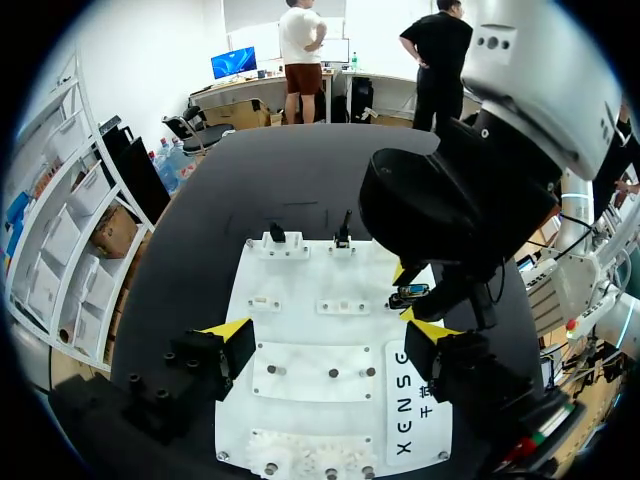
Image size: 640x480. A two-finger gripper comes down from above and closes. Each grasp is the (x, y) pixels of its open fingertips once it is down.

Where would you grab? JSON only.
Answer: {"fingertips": [[261, 318], [266, 288]]}

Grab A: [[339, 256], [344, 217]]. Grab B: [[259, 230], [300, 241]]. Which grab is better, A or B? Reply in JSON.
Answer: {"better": "B", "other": "off_balance"}

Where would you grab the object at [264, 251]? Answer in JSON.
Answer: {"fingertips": [[315, 235], [367, 235]]}

